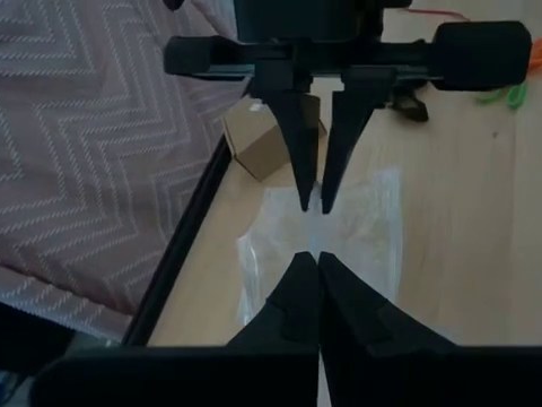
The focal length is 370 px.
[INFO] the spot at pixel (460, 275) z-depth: 26.0 centimeters
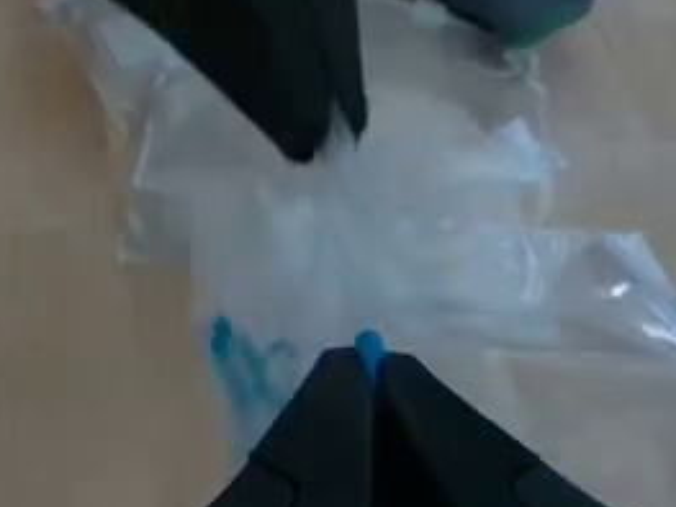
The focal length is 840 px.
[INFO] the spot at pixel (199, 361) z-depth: 26.5 centimeters
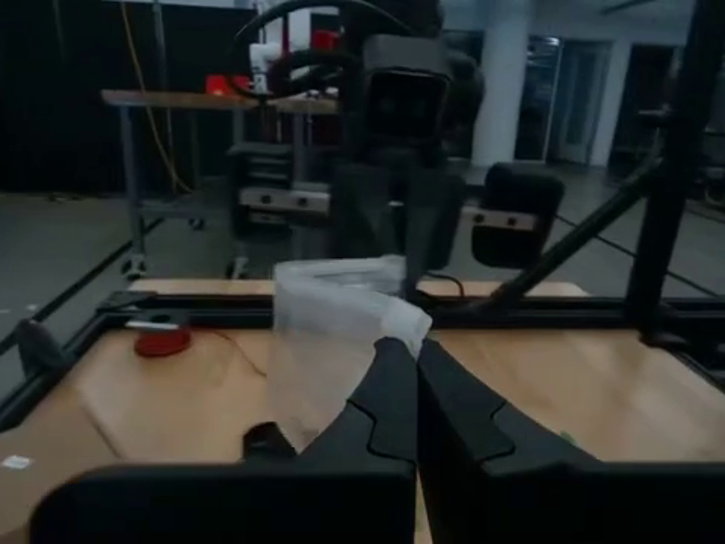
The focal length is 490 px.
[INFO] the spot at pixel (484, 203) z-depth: 28.9 centimeters
